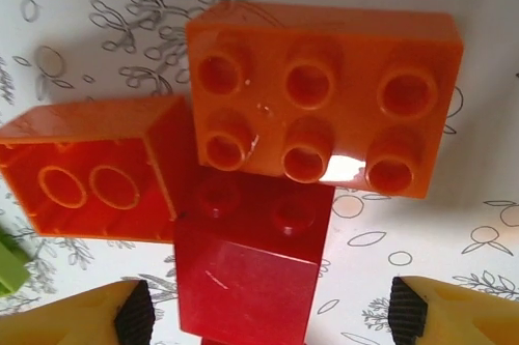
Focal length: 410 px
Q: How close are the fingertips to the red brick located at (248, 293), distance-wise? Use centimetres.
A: 0.6 cm
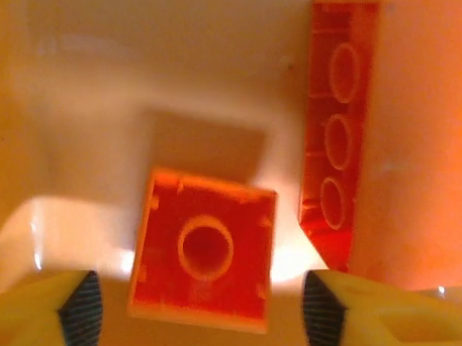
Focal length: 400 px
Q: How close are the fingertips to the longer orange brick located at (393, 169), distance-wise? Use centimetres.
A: 5.0 cm
